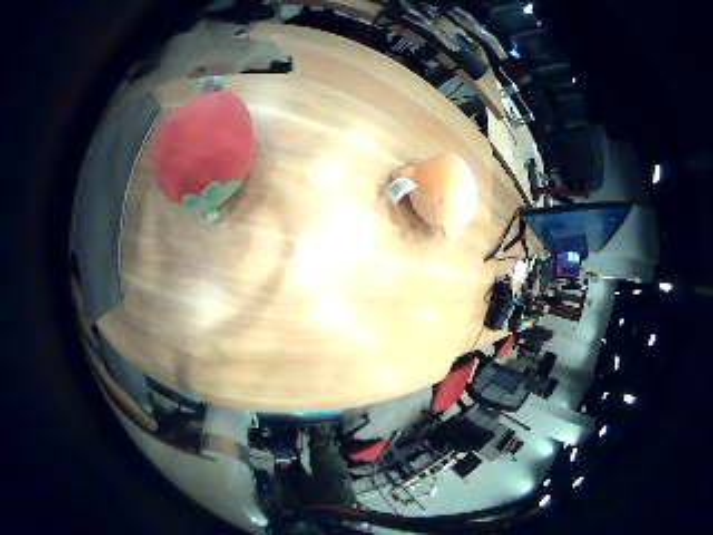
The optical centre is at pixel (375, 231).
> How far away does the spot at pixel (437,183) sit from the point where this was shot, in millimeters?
193mm
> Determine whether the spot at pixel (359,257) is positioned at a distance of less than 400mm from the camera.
yes
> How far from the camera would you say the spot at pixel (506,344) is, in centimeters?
140.2cm
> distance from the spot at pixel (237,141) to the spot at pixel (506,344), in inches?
97.6in
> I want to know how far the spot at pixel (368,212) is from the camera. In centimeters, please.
24.5cm
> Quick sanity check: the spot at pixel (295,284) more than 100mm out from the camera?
yes
